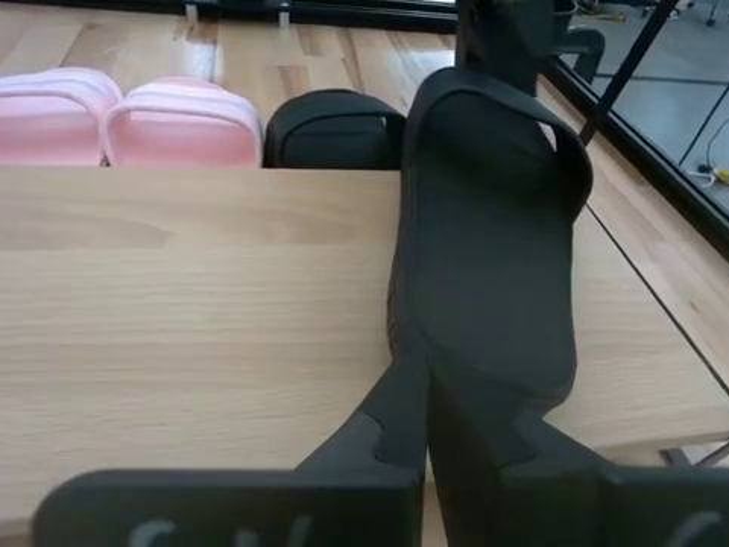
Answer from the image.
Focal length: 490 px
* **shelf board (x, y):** (129, 304)
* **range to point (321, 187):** 0.300 m
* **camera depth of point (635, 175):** 0.465 m
